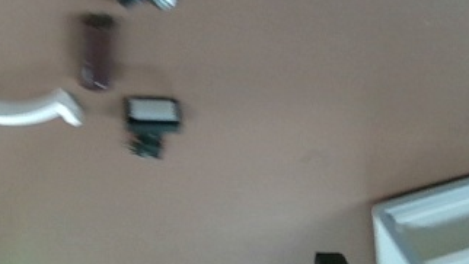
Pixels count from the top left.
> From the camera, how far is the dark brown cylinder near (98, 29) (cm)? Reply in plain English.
46.4 cm or so.
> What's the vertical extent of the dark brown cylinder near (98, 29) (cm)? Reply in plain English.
I'd say 2.3 cm.
